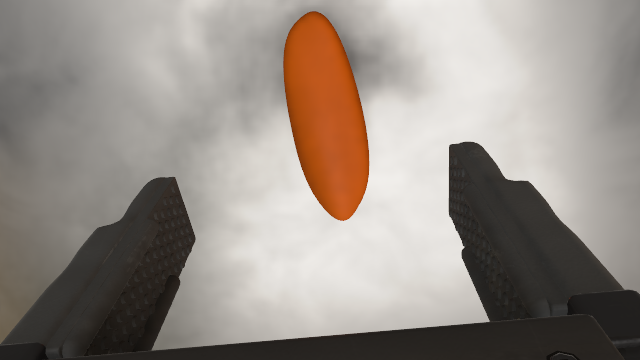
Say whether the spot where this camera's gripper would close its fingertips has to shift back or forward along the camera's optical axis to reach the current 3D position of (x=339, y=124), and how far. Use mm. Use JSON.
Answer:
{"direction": "forward", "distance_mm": 26}

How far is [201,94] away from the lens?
195 millimetres

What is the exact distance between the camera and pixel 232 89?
0.194 meters

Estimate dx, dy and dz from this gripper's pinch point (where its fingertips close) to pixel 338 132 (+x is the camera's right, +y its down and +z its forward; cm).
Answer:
(1.0, -2.5, 2.7)

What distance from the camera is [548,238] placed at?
0.093 meters

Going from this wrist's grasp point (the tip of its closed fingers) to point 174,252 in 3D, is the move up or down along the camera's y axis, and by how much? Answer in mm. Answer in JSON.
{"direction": "down", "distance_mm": 19}

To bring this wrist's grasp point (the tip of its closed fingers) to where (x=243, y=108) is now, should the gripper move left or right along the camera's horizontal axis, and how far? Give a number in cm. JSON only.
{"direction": "left", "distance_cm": 3.4}

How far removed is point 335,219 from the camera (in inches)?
8.94

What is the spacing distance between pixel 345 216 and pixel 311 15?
0.093 m

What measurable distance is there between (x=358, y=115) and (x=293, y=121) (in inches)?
1.12

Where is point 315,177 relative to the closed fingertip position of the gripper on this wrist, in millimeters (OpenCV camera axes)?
(0, -6, 43)

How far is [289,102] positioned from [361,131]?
3.4 cm

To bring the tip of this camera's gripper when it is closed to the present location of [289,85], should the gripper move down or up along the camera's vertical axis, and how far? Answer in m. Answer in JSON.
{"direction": "up", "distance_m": 0.045}

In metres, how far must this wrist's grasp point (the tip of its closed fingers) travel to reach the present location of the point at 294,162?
0.061

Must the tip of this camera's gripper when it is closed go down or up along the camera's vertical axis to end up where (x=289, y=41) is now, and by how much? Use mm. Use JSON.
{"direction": "up", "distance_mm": 61}

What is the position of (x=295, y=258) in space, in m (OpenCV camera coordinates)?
(-0.014, 0.044, 0.240)

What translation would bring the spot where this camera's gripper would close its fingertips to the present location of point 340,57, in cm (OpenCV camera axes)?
(1.0, -5.4, 1.6)

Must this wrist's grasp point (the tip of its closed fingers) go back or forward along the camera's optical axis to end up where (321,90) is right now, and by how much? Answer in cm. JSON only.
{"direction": "forward", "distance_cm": 2.0}

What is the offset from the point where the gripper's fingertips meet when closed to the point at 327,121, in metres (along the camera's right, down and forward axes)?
(0.005, -0.030, 0.025)

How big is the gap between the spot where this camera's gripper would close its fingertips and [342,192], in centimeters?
4.4
